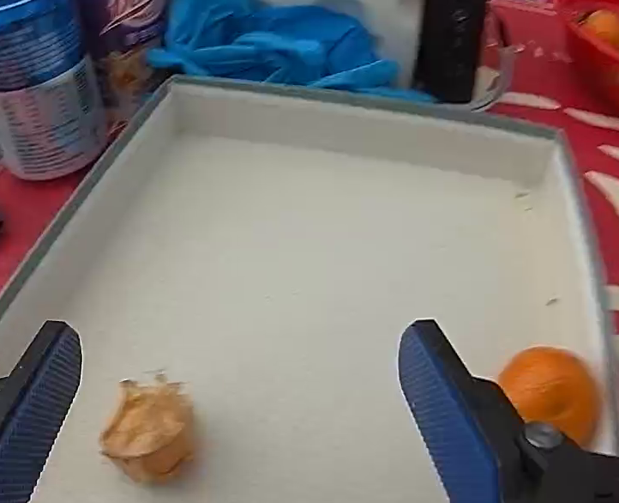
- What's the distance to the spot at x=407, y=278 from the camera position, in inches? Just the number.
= 8.5
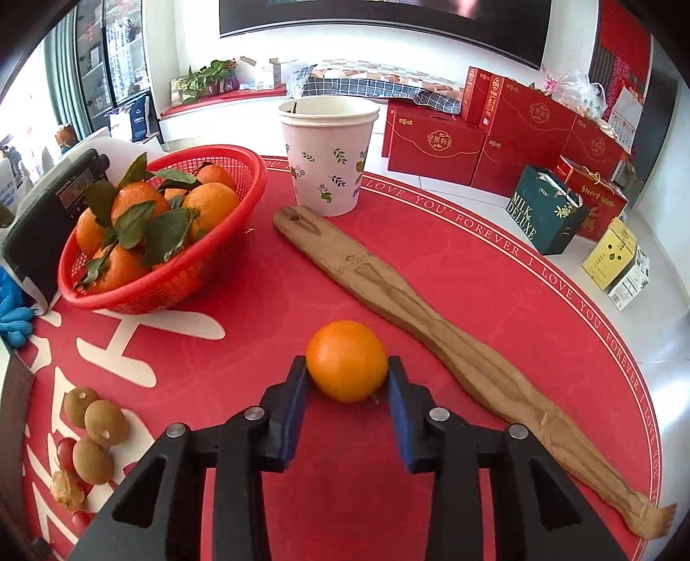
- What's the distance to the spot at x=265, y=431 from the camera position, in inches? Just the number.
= 2.9
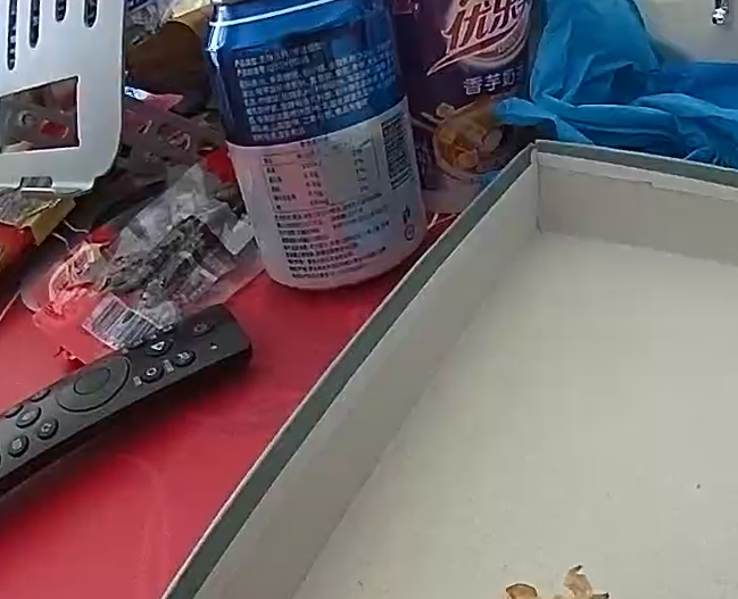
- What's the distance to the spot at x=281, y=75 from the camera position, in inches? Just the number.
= 8.2
